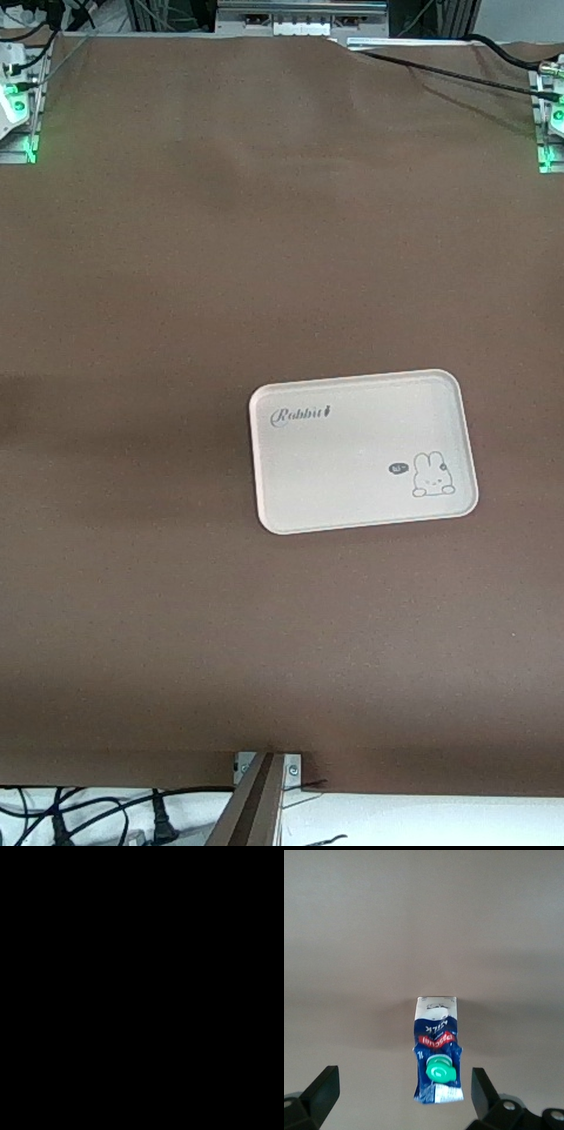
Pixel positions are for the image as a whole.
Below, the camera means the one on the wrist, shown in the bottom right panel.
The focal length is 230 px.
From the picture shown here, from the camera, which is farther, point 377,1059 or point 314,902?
point 377,1059

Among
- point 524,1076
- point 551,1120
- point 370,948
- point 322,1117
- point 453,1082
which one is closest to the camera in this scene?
point 551,1120

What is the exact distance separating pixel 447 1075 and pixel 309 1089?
0.558ft

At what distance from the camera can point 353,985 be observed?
1.444ft

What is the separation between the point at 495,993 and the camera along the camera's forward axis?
425 millimetres

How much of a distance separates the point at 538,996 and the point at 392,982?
0.277 meters

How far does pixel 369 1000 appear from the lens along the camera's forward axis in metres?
0.448

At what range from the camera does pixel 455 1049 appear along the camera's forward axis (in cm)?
26.4

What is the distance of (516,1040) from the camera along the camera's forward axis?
1.483 feet

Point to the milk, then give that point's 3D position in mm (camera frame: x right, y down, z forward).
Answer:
(437, 1051), at (16, 74, 271)

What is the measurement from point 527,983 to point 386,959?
0.867 ft

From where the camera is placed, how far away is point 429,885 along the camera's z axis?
1.234 ft

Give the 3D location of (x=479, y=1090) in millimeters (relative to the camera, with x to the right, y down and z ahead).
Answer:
(31, 56, 127)

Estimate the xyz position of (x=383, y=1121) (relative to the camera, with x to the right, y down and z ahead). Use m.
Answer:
(-0.099, 0.320, 0.544)

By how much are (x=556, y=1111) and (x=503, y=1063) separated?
0.401 meters

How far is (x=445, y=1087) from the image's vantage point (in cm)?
26.7

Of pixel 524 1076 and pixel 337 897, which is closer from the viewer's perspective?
pixel 337 897

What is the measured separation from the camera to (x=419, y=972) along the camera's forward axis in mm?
424
